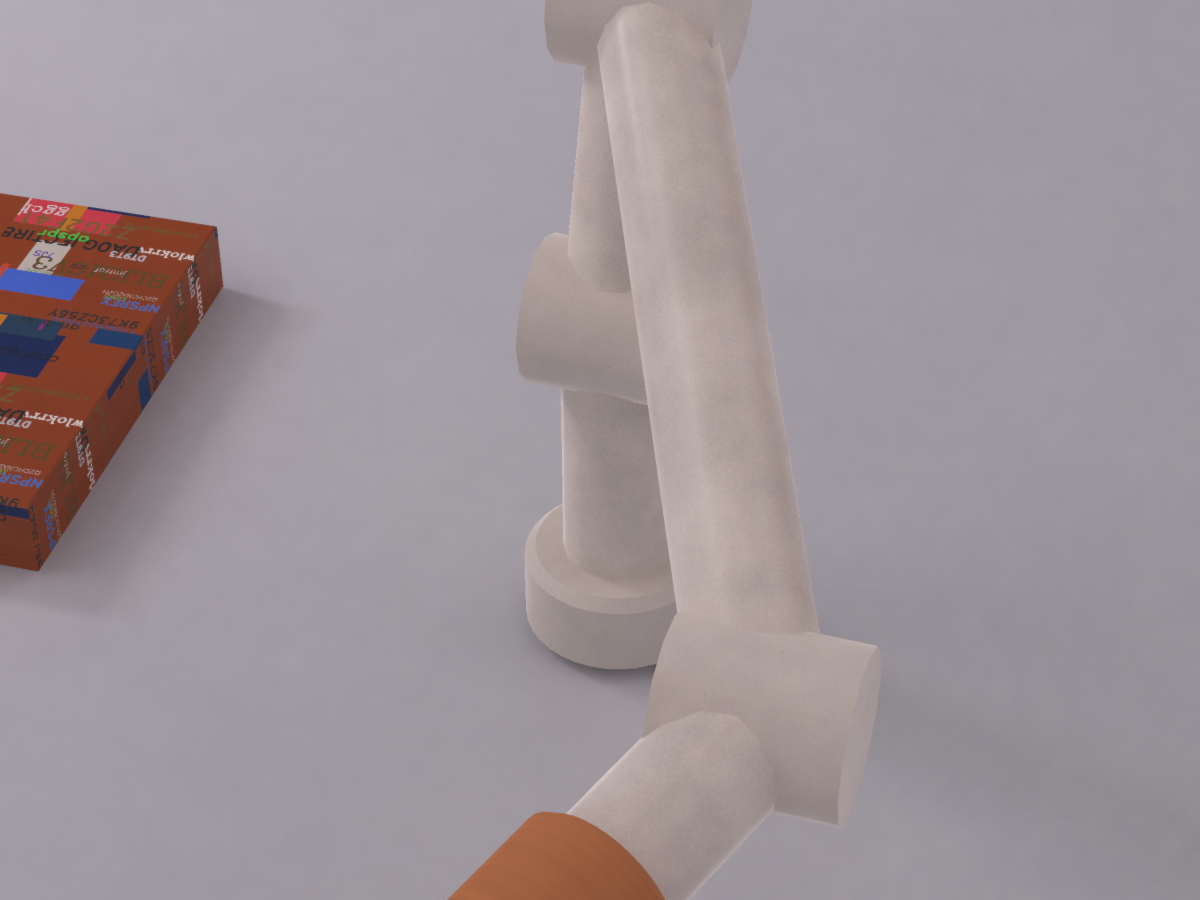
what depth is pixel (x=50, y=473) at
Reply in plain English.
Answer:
Pixel (x=50, y=473) has a depth from the camera of 104.7 cm.
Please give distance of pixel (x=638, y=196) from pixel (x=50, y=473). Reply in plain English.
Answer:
The vector from pixel (x=638, y=196) to pixel (x=50, y=473) has a length of 30.7 cm.
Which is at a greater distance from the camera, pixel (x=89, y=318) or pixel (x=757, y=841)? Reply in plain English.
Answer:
Between pixel (x=89, y=318) and pixel (x=757, y=841), the more distant from the lens is pixel (x=89, y=318).
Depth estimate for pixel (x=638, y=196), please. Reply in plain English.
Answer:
The camera is separated from pixel (x=638, y=196) by 85.3 cm.
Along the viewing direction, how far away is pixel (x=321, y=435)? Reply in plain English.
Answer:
The depth of pixel (x=321, y=435) is 111.6 cm.
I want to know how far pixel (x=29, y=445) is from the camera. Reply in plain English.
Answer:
The range from the camera to pixel (x=29, y=445) is 105.9 cm.
